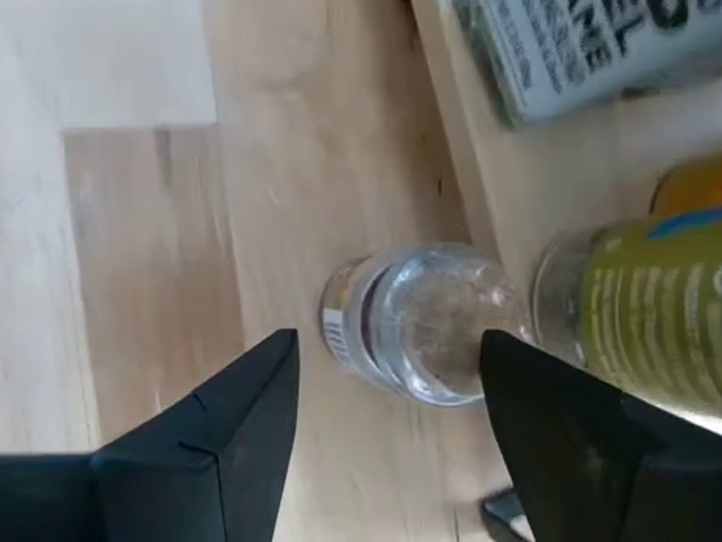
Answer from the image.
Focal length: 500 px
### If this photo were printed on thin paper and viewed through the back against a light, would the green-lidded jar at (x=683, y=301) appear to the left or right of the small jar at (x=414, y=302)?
left

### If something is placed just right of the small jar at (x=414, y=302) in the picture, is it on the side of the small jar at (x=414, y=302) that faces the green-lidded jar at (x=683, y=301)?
yes

